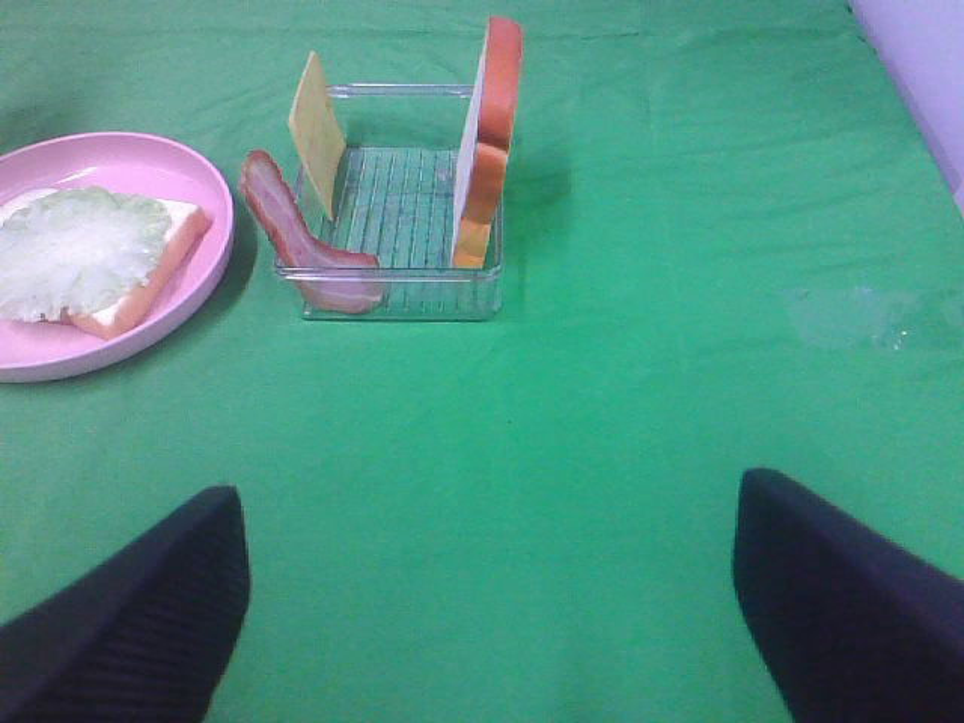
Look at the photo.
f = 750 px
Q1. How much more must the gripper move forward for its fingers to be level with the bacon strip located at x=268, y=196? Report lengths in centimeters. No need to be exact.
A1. approximately 33 cm

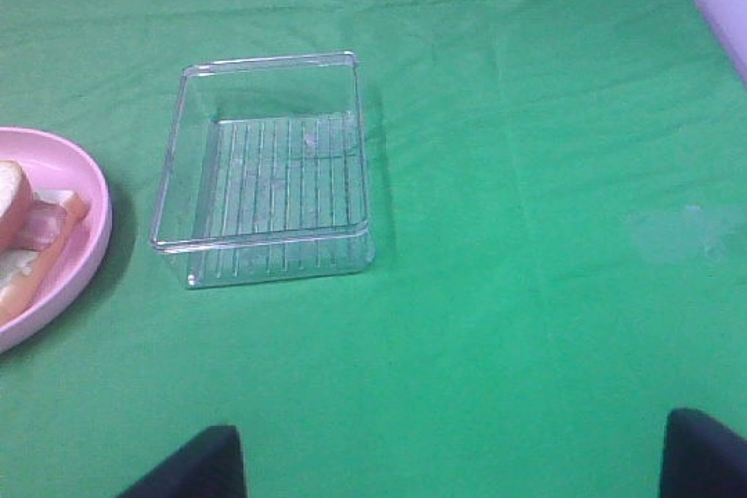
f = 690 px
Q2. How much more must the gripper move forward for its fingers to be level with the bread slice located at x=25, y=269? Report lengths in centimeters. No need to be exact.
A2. approximately 31 cm

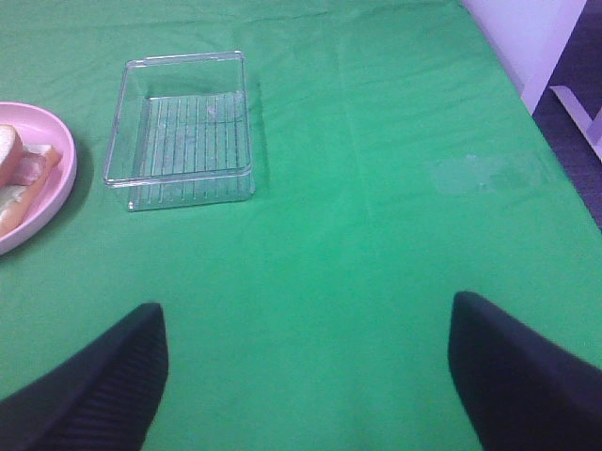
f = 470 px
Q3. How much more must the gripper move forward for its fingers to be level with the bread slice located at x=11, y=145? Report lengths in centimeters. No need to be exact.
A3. approximately 33 cm

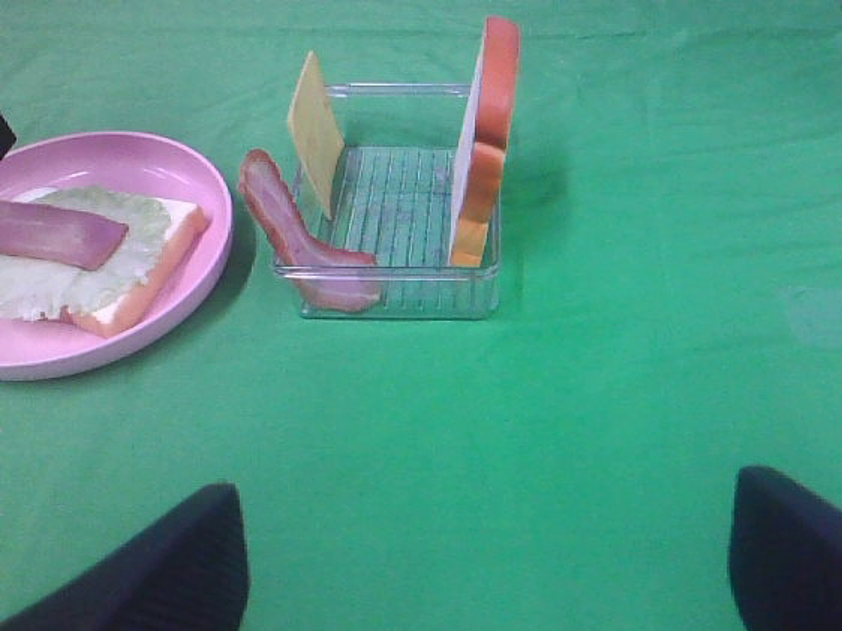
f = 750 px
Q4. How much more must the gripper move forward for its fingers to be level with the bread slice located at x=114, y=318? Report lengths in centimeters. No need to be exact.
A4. approximately 32 cm

